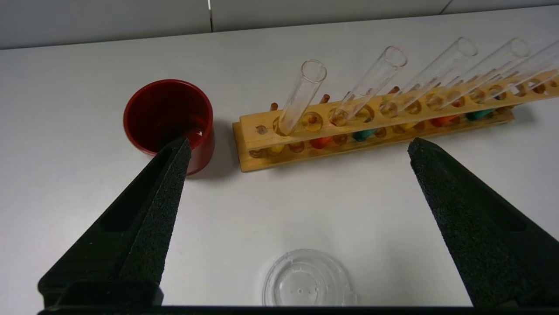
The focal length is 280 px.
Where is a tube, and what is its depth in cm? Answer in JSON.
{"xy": [391, 61], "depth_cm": 20.4}
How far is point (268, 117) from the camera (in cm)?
28.1
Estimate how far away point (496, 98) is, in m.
0.344
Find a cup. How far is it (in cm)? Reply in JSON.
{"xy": [167, 112], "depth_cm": 31.6}
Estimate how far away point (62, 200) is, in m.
0.315
